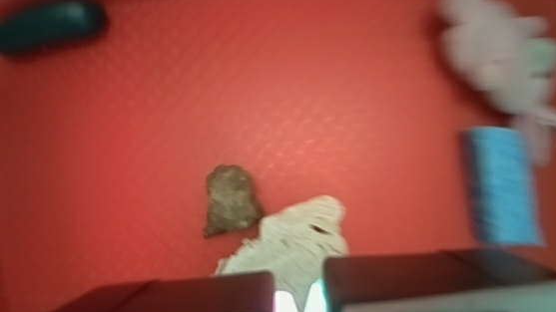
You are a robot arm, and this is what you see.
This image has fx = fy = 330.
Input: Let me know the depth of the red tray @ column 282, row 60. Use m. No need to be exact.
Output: 0.18
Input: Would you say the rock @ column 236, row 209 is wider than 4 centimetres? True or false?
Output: false
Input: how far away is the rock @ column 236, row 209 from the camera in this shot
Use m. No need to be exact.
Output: 0.16
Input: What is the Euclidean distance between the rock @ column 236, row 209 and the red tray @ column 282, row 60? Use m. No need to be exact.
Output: 0.09
